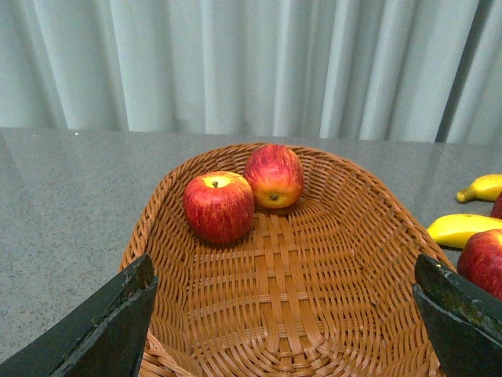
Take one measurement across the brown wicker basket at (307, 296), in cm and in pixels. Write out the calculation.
Physical span ≈ 23.7 cm
Edges: (122, 260), (448, 260)
Apparent span = 448 − 122 = 326 px
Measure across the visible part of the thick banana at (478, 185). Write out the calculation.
Physical span ≈ 3.1 cm
Edges: (478, 177), (479, 198)
Apparent span = √((479 − 478)² + (198 − 177)²) = 21 px
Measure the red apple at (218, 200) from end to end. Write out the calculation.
Physical span ≈ 7.4 cm
Edges: (218, 171), (218, 243)
Apparent span = 243 − 171 = 72 px
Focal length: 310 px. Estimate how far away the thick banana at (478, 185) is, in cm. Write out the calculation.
Distance from the camera = focal length × physical span / apparent span = 310 × 3.1 / 21 = 45.8 cm
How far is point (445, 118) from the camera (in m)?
0.638
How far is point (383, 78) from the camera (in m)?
0.591
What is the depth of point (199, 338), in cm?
23.2
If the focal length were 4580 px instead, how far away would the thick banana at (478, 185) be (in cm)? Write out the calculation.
Distance from the camera = focal length × physical span / apparent span = 4580 × 3.1 / 21 = 676.1 cm
